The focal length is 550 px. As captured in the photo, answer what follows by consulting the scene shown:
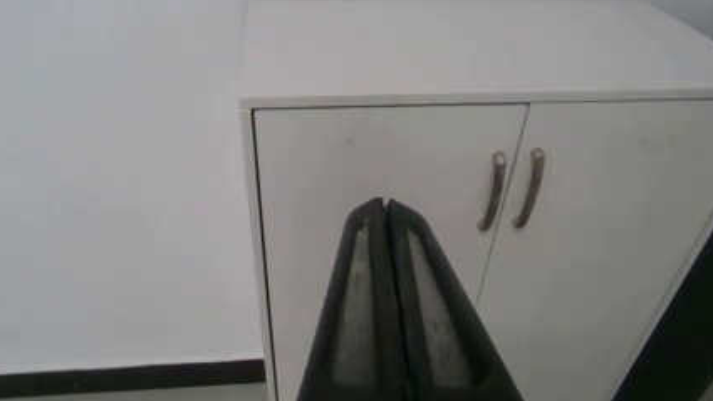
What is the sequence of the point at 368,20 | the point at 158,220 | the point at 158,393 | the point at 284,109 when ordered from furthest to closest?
the point at 158,393 > the point at 158,220 > the point at 368,20 > the point at 284,109

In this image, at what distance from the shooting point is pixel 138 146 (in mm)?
819

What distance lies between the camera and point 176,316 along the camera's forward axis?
103.0 centimetres

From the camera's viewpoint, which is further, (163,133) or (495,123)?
(163,133)

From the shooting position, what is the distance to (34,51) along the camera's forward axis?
2.366ft

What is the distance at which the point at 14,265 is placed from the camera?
35.87 inches

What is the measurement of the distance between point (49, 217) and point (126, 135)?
8.13 inches

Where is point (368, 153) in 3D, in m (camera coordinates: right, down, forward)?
(0.011, -0.045, 0.546)

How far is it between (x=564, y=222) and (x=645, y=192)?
95 mm

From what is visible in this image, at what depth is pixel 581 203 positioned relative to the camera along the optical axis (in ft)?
2.096

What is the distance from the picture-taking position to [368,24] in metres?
0.669

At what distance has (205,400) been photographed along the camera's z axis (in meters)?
1.113

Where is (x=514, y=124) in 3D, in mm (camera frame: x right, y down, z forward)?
(156, -74, 557)

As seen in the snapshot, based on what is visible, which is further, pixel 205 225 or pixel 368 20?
pixel 205 225

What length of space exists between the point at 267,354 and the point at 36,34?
510mm

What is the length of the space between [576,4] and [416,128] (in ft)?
1.290

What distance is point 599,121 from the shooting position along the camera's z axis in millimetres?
572

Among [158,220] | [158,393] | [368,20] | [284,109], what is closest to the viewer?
[284,109]

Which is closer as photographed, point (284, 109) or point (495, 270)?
point (284, 109)

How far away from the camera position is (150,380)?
1.110 m

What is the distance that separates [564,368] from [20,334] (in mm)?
978

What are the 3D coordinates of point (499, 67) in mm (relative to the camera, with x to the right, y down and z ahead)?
(145, -135, 577)

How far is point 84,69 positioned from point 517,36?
22.16 inches
